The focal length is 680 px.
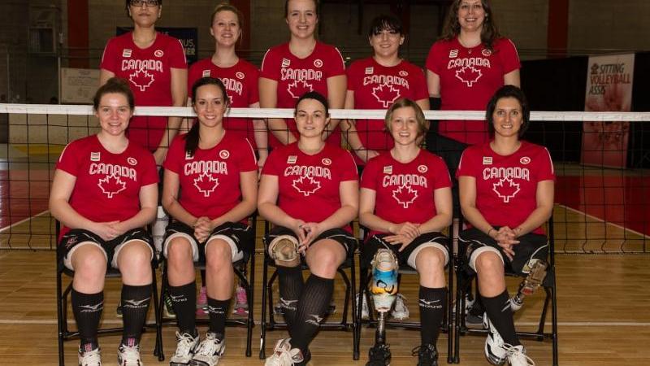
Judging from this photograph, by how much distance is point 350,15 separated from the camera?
16719mm

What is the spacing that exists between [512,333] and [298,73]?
1877mm

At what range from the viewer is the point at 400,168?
11.2 feet

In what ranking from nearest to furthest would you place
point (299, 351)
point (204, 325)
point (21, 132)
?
1. point (299, 351)
2. point (204, 325)
3. point (21, 132)

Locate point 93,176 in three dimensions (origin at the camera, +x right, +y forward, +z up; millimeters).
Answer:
(-1101, 3238, 29)

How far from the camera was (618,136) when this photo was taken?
13570 mm

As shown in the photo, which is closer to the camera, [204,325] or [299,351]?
[299,351]

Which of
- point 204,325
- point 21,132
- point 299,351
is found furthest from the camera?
point 21,132

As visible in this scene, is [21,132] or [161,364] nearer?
[161,364]

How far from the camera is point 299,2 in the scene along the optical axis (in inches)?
152

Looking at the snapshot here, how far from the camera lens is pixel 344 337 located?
12.1ft

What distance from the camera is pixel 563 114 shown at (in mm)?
4238

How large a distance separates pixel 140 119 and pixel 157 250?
800 mm

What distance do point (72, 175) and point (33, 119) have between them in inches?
461

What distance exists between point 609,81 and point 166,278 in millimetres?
12648

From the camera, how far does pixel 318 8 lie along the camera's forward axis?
395 centimetres

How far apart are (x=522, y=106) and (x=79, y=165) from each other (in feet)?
7.14

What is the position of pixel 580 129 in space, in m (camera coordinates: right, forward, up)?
(5.64, 15.06, 1.17)

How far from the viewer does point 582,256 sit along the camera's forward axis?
5805mm

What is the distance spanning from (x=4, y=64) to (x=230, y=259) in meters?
17.5

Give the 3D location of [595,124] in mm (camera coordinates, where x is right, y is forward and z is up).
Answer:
(5563, 14008, 1193)

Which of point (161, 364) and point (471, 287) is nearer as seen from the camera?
point (161, 364)

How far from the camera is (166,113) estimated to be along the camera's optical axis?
3.87m
